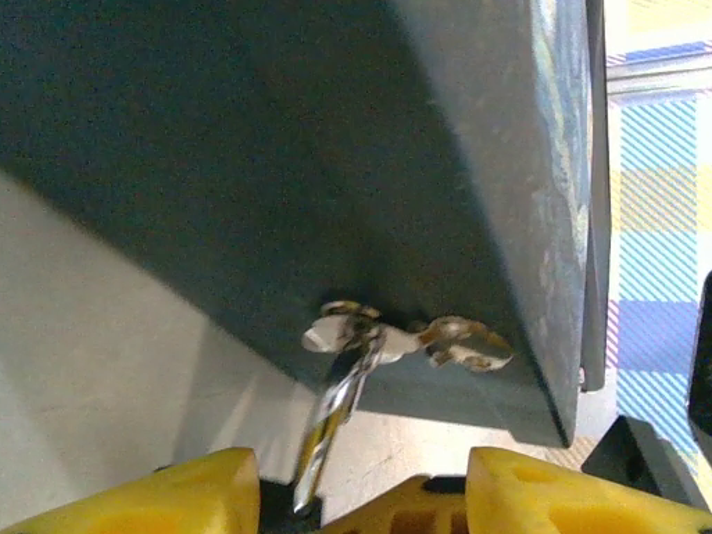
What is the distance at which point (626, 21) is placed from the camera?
63.8cm

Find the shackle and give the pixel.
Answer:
(329, 409)

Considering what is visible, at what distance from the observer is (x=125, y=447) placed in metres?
0.107

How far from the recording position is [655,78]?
71.4 centimetres

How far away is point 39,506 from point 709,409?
0.138 meters

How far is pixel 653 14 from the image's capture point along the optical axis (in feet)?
2.049

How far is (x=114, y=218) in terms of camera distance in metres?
0.091

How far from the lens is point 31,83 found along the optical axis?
65 mm

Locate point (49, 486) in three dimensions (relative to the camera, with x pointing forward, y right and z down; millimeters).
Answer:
(93, -53, 38)

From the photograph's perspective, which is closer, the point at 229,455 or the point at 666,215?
the point at 229,455

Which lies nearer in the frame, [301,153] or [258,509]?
[301,153]

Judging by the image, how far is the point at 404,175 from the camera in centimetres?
6.1

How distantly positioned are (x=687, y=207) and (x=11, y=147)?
0.773 meters

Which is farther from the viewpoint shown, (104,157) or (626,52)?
(626,52)

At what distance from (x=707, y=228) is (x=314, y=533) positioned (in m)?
0.729

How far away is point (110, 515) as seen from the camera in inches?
2.73

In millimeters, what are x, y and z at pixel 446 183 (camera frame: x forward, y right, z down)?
(61, 10, -9)

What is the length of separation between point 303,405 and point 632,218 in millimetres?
676
